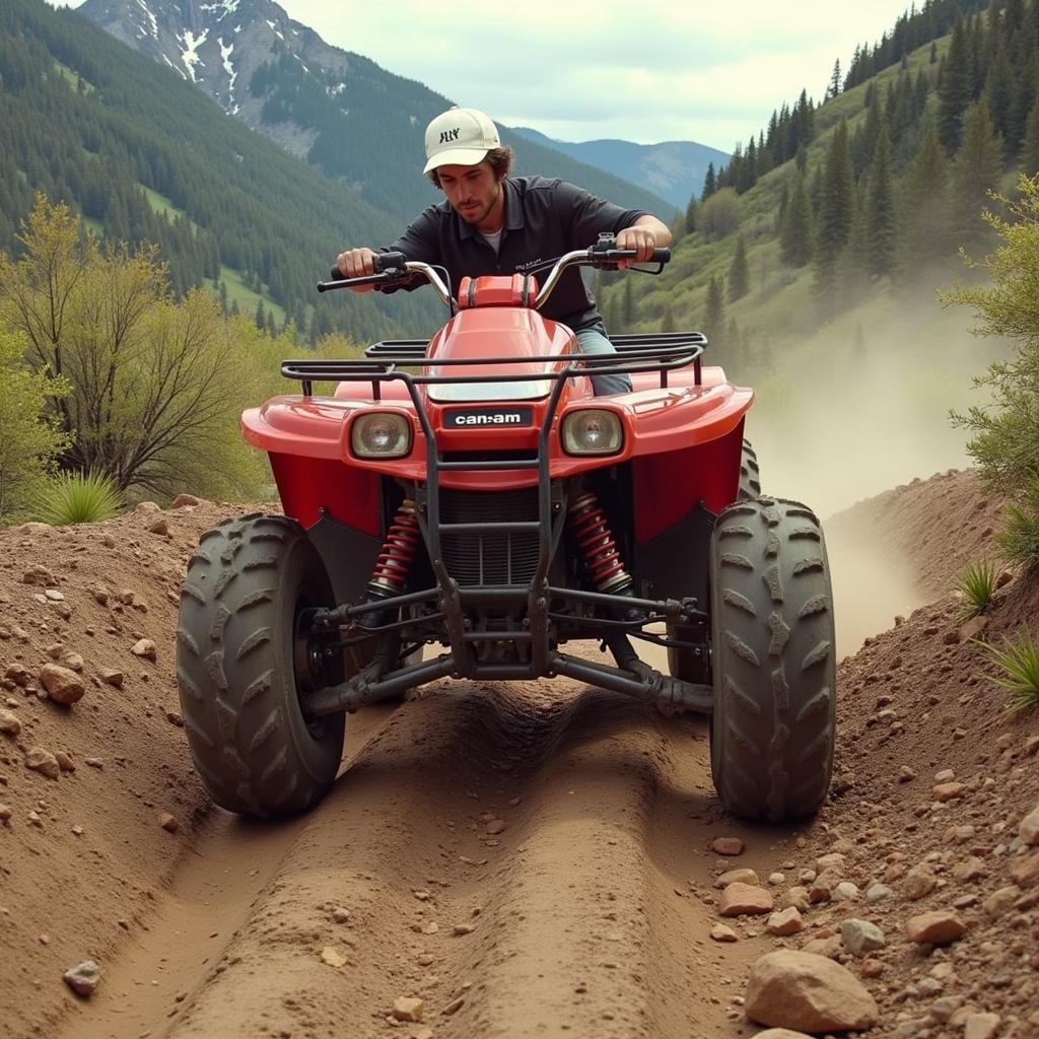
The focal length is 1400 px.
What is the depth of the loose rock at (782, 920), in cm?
423.4
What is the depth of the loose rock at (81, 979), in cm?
428.1
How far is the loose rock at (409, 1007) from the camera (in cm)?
379.7
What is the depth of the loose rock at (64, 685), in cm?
594.9
